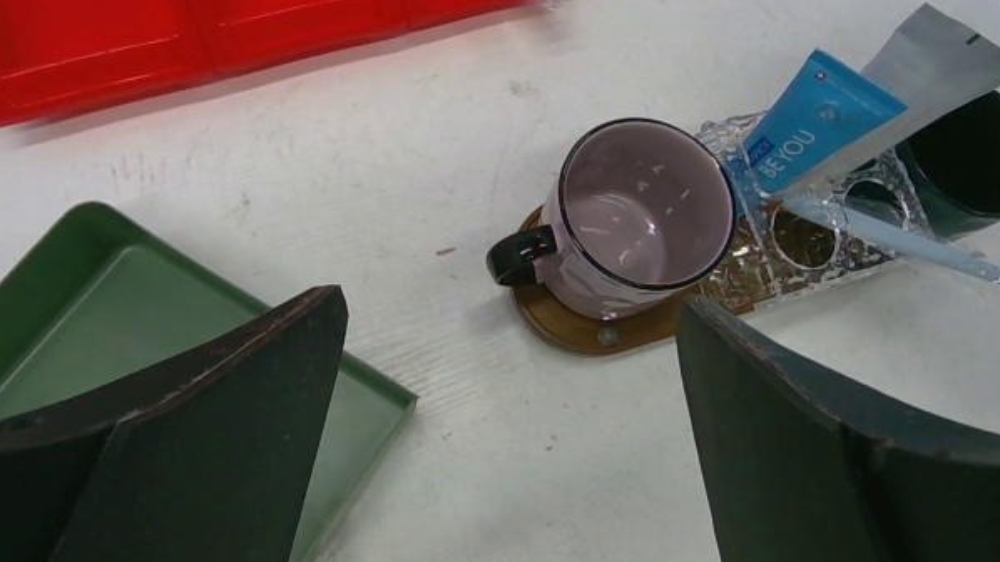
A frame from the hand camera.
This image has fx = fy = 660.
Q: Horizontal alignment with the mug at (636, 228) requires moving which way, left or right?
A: right
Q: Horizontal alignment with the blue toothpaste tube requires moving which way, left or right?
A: right
